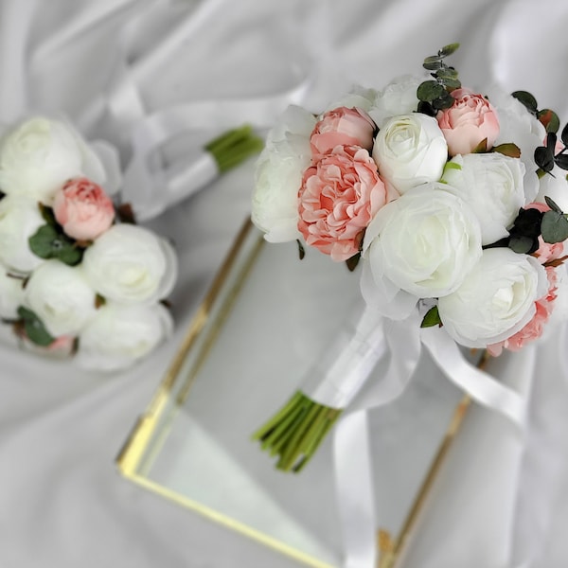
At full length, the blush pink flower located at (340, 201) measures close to 2.9in.
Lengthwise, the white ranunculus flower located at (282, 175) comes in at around 3.8in.
